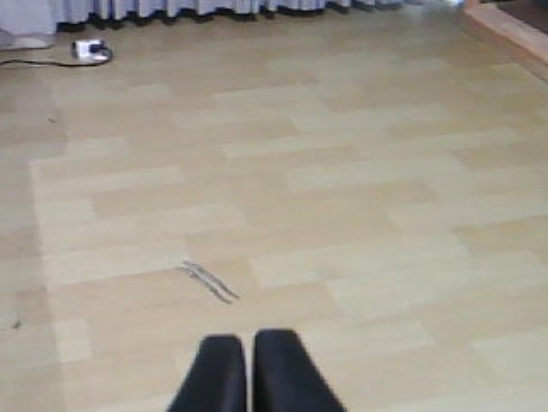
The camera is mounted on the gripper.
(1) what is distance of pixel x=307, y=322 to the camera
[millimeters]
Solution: About 1639 millimeters
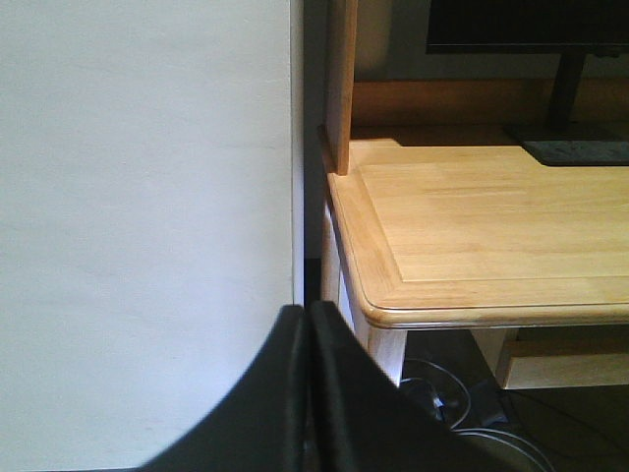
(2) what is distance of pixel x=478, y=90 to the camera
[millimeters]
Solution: About 866 millimeters
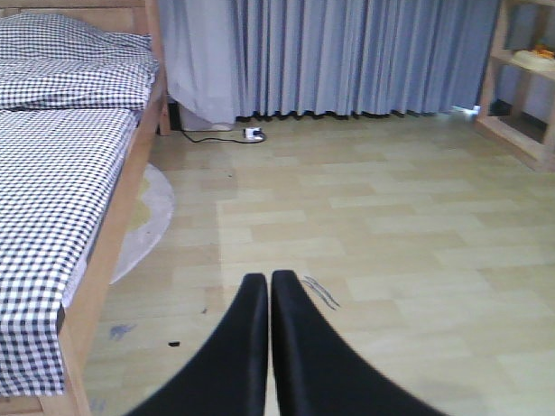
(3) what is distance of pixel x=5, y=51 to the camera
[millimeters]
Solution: About 2040 millimeters
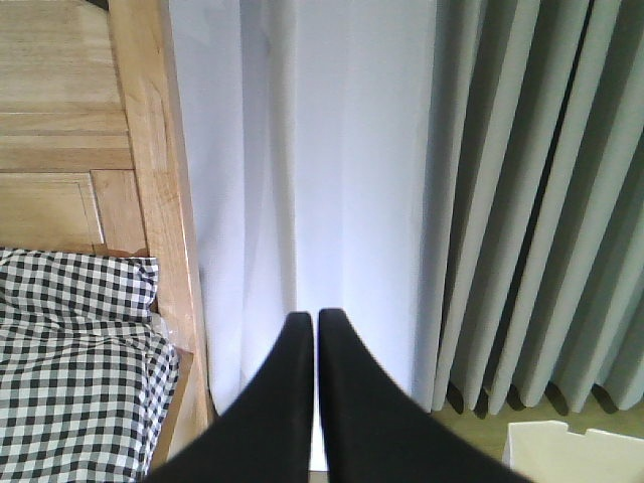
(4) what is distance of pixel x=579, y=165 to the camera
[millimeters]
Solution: About 1010 millimeters
